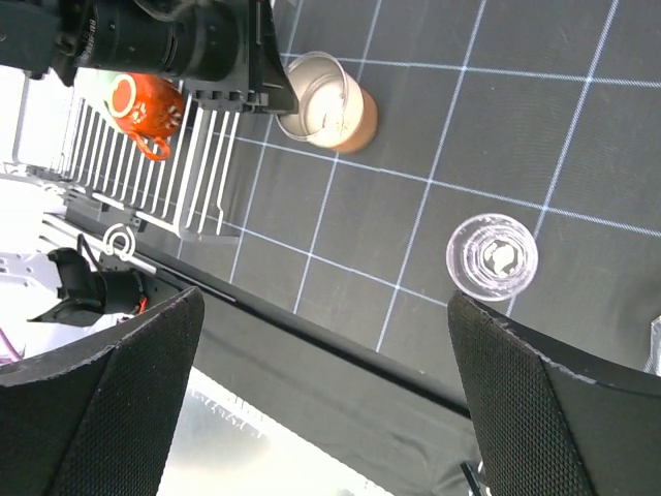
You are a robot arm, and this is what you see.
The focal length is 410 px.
- Does the spot at pixel (546,349) appear deeper in the image than the spot at pixel (340,461)?
- no
- Depth to the spot at pixel (428,416), please.
- From where the picture was taken, the spot at pixel (428,416) is about 384 millimetres away.
- Need depth of the spot at pixel (396,235) from the camera.
- The range from the camera to the spot at pixel (396,235) is 407 millimetres.
- What's the camera-distance offset of the spot at pixel (44,205) beyond the spot at pixel (495,471)?
- The range offset of the spot at pixel (44,205) beyond the spot at pixel (495,471) is 642 millimetres.
- From this vantage point, how far off is the spot at pixel (59,473)?
- From where the picture was taken, the spot at pixel (59,473) is about 72 millimetres away.
- How far is the spot at pixel (44,205) away from the spot at pixel (546,349)?
- In the real scene, the spot at pixel (44,205) and the spot at pixel (546,349) are separated by 887 millimetres, point to point.
- how far is it the spot at pixel (59,473) to the spot at pixel (495,471)
- The segment joining the spot at pixel (59,473) and the spot at pixel (495,471) has a length of 101 millimetres.
